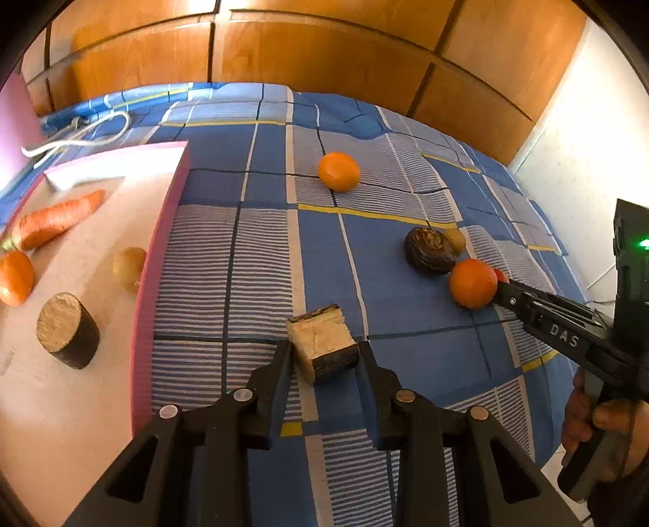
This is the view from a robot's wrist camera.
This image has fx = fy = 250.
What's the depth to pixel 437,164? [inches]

12.0

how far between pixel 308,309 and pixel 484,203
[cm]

30.8

